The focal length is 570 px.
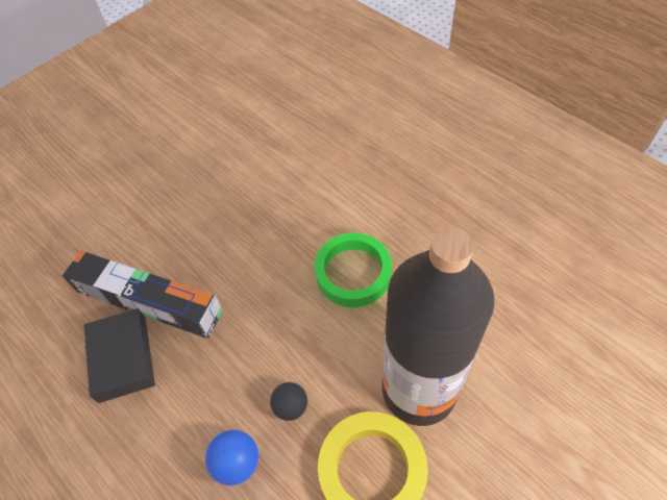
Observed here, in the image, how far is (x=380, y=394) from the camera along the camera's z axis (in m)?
0.667

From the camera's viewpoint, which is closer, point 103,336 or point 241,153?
point 103,336

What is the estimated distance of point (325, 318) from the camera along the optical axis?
0.724 metres

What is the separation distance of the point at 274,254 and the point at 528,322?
0.342 meters

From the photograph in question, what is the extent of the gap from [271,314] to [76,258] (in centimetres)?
26.4

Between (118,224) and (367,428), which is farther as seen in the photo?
(118,224)

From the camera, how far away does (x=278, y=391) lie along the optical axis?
2.083 ft

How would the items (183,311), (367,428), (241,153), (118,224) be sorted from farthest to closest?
1. (241,153)
2. (118,224)
3. (183,311)
4. (367,428)

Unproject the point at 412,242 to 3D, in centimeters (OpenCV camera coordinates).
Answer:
(10.8, -1.1, 77.9)

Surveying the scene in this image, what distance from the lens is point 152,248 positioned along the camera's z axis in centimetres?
79.6

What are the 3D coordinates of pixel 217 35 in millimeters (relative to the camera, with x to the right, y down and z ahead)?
(-213, -392, 1043)

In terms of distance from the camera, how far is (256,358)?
27.53 inches

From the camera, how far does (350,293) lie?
0.714m

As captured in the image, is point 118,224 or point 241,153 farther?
point 241,153

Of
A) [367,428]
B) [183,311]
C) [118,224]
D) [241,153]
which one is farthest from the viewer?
[241,153]

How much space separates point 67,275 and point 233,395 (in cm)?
26.7

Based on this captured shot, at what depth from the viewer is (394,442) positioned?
62.9 cm

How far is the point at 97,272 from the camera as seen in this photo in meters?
0.726

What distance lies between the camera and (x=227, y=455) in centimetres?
58.4

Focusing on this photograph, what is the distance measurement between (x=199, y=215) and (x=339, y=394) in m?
0.335

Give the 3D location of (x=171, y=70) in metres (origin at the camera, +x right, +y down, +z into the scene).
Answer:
(-0.284, -0.315, 0.998)

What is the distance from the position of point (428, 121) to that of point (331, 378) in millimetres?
446

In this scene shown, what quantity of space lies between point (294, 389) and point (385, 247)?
22.5cm
